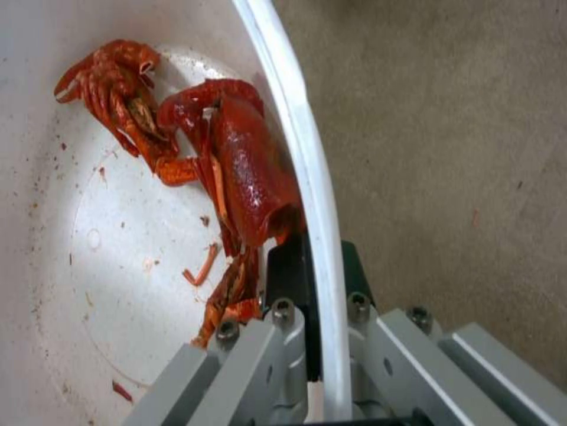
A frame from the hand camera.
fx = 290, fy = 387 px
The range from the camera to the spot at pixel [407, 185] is 67.9 cm.
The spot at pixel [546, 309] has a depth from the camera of 59.6 cm.
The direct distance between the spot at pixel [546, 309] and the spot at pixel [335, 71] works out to 60.2 cm.
